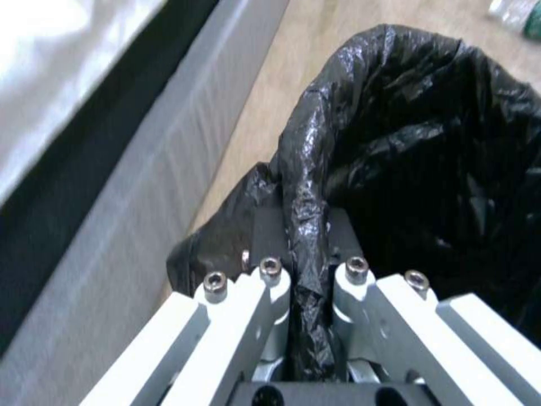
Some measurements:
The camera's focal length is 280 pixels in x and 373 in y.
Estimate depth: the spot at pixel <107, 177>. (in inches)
13.7 inches
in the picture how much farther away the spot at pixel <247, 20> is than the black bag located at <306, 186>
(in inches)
18.1 inches
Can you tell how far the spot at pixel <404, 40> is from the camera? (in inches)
5.7 inches
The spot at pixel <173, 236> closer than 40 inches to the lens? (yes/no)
Yes
